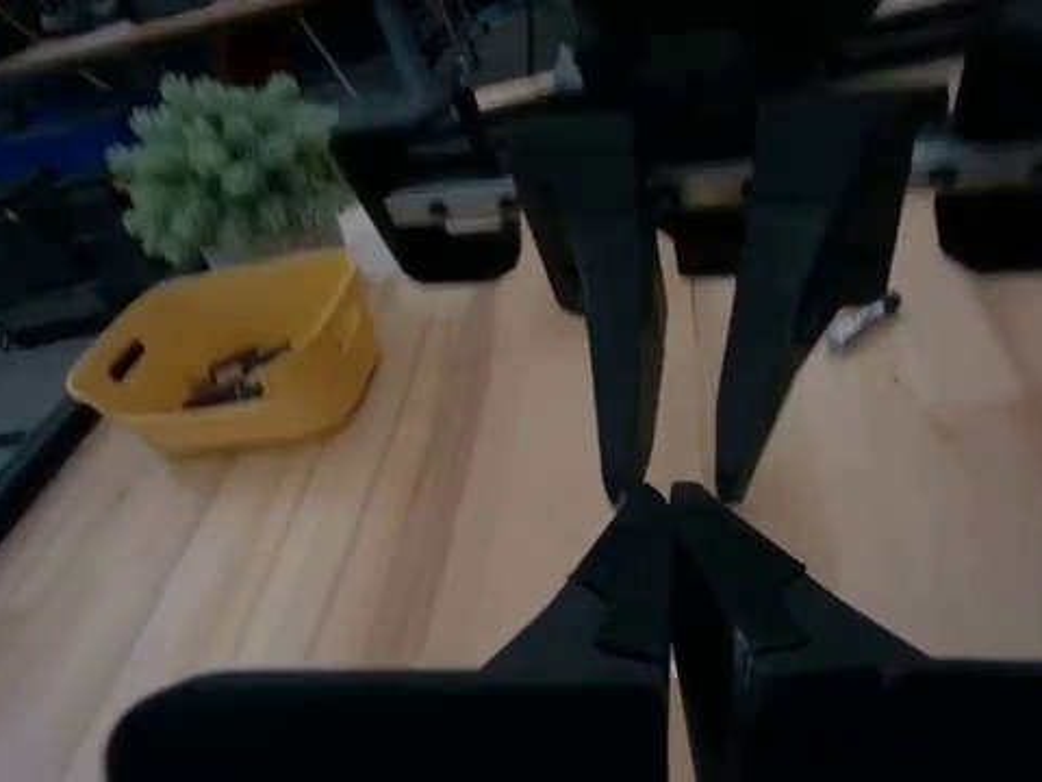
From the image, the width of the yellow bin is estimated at 6.4 inches.
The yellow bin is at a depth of 16.7 inches.
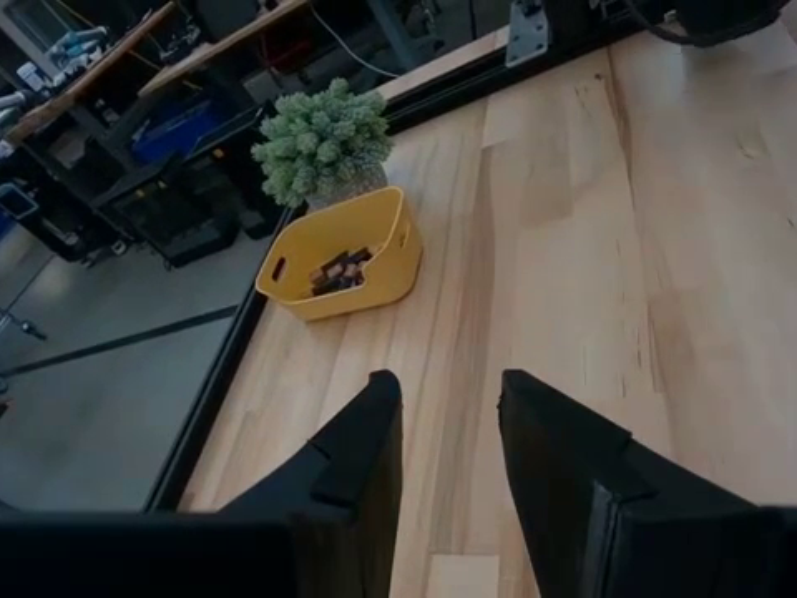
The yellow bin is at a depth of 20.7 inches.
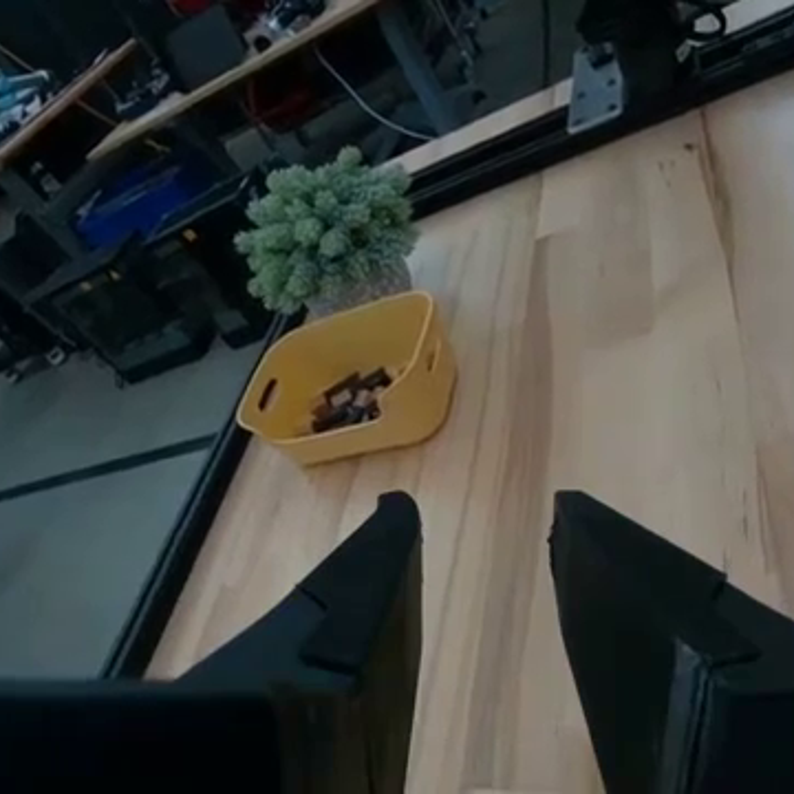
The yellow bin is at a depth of 21.0 inches.
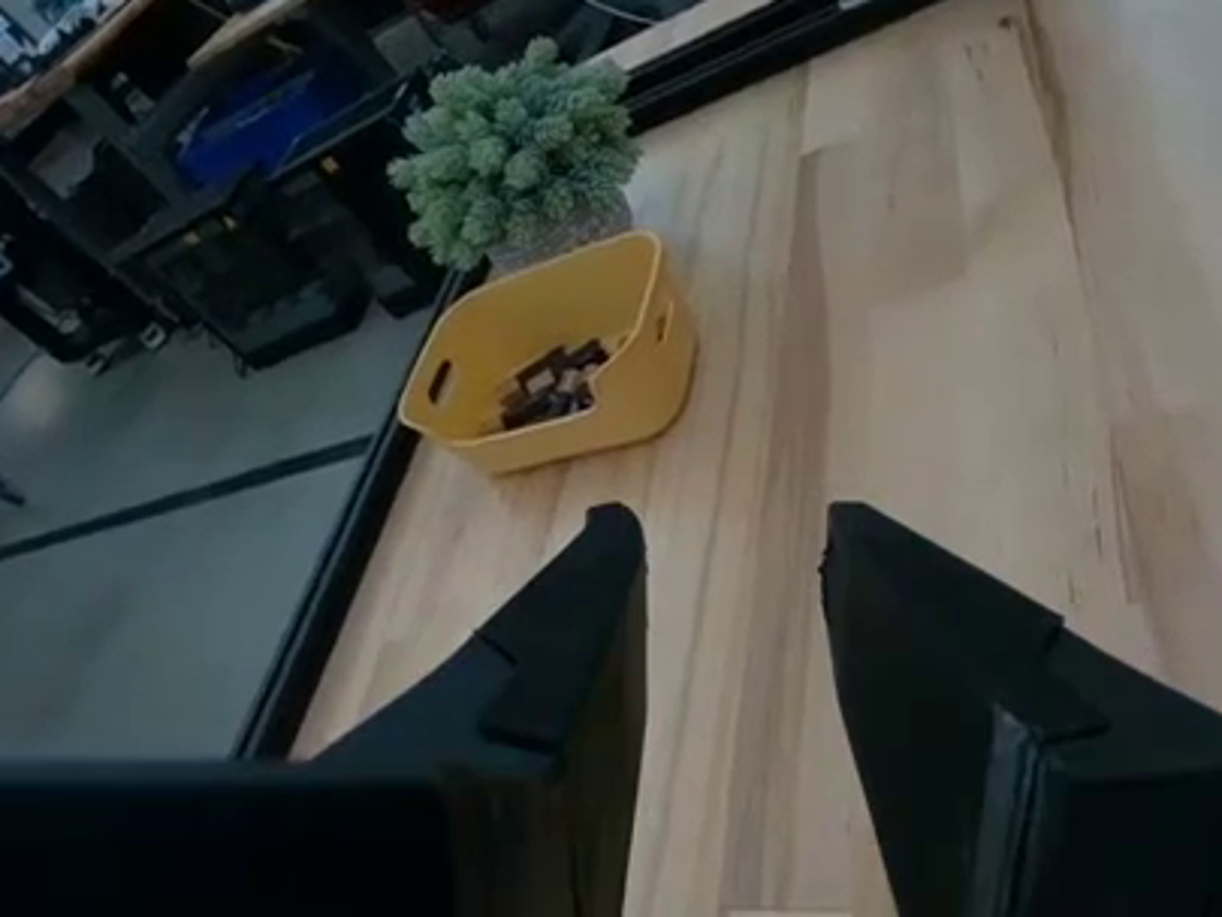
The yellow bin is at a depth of 21.0 inches.
